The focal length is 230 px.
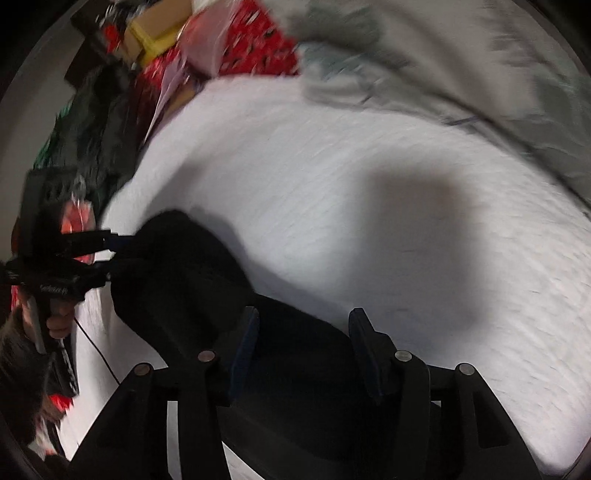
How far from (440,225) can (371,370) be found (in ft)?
0.402

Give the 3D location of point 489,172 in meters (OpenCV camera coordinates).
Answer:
(0.170, -0.074, 0.142)

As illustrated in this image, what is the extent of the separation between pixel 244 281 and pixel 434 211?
168 mm

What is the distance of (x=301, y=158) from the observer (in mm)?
222

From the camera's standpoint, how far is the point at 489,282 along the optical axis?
118 mm

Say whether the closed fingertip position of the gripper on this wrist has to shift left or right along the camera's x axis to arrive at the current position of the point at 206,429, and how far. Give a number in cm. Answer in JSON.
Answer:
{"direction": "left", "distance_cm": 2.7}

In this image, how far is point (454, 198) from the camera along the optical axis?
14.8 centimetres

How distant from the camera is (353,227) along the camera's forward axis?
17.3 cm

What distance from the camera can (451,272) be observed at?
0.132 meters

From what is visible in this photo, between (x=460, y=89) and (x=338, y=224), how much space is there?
17.2 cm

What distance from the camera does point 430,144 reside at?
174 mm

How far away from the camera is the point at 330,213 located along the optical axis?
0.607 feet

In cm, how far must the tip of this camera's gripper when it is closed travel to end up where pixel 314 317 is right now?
2.8

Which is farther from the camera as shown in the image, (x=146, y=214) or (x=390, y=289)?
(x=146, y=214)

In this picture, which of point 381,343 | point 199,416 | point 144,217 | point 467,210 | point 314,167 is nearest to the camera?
point 199,416

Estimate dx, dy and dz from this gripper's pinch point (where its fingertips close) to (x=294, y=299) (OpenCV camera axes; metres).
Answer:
(-0.007, -0.002, 0.043)

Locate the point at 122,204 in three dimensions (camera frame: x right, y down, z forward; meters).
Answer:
(-0.420, -0.115, 0.399)

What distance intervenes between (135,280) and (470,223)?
13.07 inches

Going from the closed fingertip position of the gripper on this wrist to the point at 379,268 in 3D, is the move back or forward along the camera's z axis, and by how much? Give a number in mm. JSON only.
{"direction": "forward", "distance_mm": 25}

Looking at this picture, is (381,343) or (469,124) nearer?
(381,343)

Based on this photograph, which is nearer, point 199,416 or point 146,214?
point 199,416

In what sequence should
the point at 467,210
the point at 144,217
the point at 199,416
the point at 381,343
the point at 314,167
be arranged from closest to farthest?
the point at 199,416, the point at 381,343, the point at 467,210, the point at 314,167, the point at 144,217

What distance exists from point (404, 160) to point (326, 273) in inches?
4.89

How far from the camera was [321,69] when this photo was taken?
0.701 feet

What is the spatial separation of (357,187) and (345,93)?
137 millimetres

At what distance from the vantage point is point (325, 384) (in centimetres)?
12.1

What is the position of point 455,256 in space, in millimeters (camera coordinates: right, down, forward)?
(109, 2, 134)
